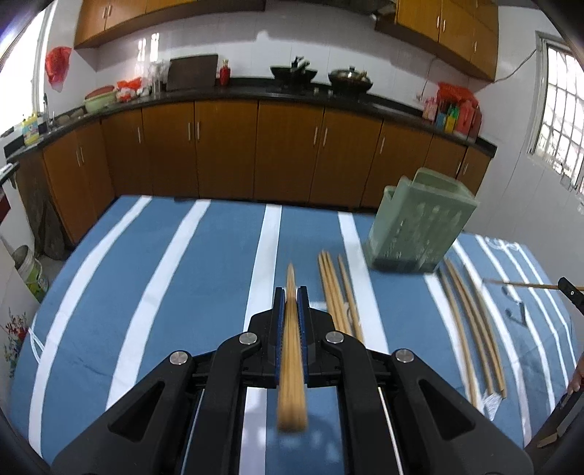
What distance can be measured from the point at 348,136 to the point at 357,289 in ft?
4.057

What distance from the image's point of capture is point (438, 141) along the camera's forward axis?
1.265 m

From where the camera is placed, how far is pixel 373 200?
1.584 metres

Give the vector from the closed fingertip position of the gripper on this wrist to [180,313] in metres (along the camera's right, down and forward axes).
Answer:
(-0.126, 0.052, 0.094)

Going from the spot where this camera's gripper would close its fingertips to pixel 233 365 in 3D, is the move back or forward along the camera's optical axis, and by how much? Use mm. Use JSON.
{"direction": "back", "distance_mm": 71}

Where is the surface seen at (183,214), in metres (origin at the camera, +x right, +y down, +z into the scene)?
(-0.188, -0.039, 0.361)

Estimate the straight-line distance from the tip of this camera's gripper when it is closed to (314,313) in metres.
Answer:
0.035

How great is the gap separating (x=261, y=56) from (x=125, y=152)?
124.1 cm

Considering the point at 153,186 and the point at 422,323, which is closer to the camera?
the point at 422,323

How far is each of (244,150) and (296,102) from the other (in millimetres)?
429

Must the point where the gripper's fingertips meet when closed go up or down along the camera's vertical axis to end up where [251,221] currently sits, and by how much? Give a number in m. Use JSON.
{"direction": "up", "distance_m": 0.061}

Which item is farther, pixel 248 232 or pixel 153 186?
pixel 153 186

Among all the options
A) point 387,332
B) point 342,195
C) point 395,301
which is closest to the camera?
point 387,332

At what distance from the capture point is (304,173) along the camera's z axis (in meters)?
1.425

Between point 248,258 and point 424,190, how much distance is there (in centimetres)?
24.2

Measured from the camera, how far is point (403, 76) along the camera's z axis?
4.663 feet

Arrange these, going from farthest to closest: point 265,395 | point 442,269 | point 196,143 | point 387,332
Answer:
point 196,143 > point 442,269 > point 387,332 > point 265,395

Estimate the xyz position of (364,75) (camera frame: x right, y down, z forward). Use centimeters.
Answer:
(49.7, -109.7, 117.9)

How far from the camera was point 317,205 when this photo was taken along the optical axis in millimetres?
1593

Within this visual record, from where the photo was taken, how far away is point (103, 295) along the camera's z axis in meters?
0.212

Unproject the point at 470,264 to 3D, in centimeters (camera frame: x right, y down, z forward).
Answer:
(37.3, 5.6, 35.7)

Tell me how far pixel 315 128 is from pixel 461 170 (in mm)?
1264

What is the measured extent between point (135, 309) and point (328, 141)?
1337 mm

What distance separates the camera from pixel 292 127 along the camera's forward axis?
1.225m

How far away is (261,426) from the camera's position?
0.146 meters

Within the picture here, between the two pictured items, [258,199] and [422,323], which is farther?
[258,199]

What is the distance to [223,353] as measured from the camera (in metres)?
0.065
